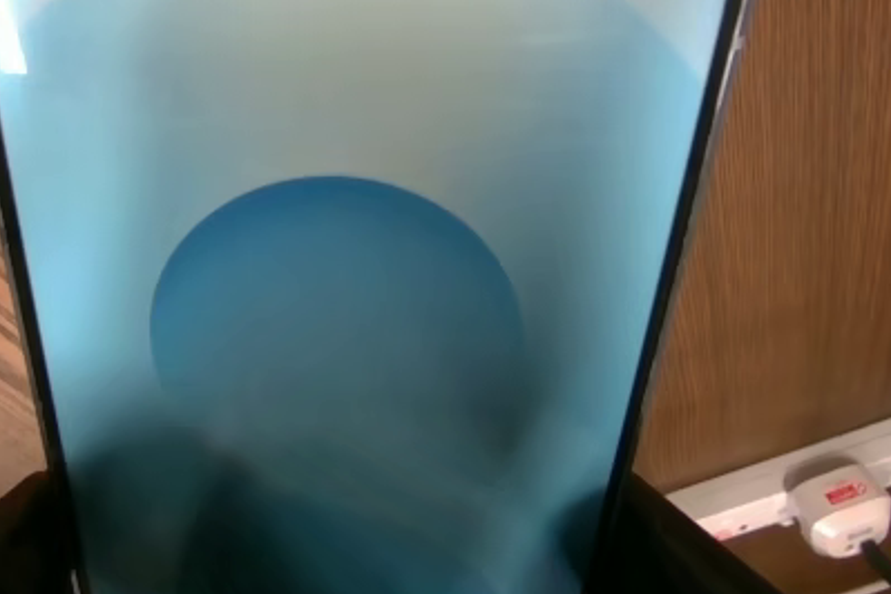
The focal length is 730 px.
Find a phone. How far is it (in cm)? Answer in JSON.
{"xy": [351, 88], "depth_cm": 7.2}
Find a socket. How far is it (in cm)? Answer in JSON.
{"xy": [733, 503], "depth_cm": 47.9}
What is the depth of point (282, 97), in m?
0.07
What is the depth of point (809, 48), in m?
0.27
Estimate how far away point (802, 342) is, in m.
0.40
